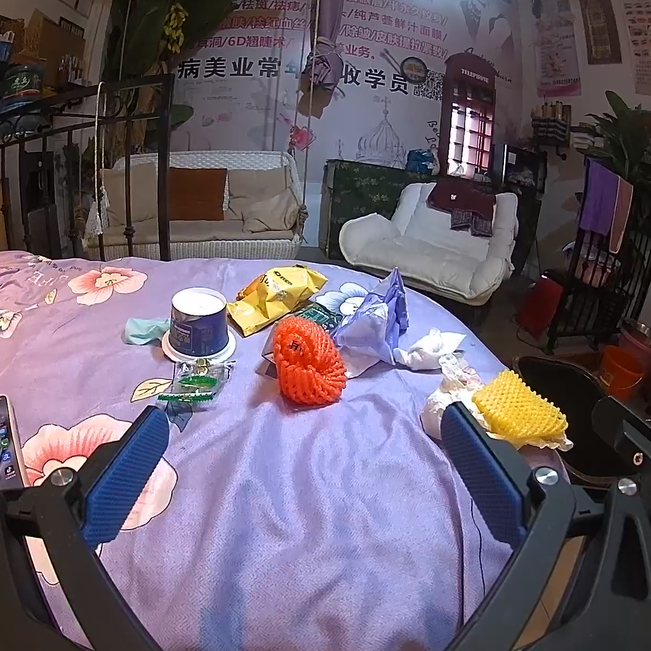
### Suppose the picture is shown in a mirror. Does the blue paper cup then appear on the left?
no

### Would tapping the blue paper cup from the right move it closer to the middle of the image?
no

